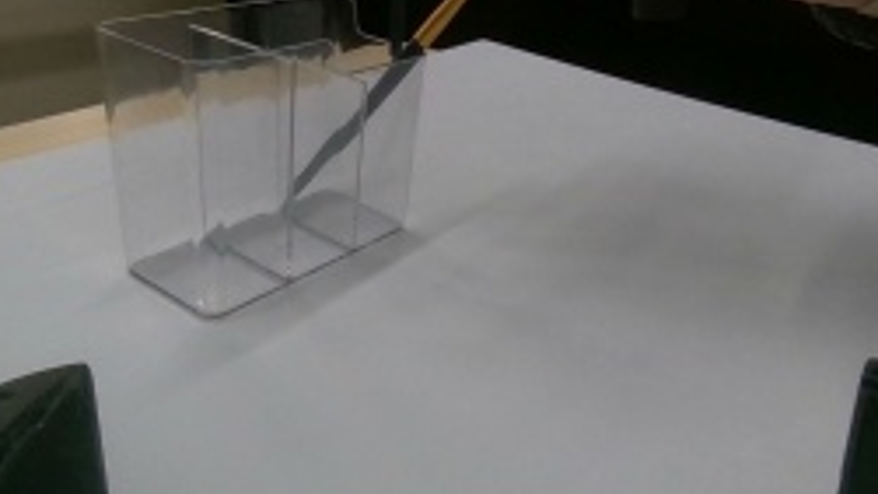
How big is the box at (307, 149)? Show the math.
Physical size ≈ 13.2 cm
Edges: (117, 174), (415, 135)
Size in pixels = √((415 − 117)² + (174 − 135)²) = 301 px
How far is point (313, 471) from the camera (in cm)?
23.9
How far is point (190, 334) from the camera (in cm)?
29.3
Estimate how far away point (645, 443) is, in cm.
26.6
